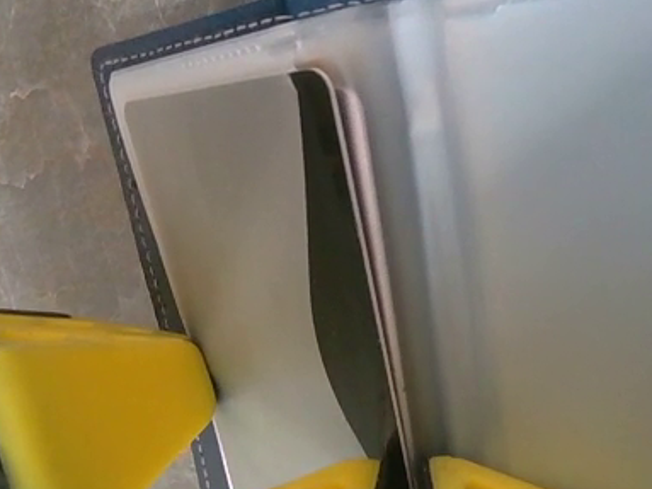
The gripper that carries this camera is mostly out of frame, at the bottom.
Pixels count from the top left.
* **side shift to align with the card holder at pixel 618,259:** Right: 2.1 centimetres
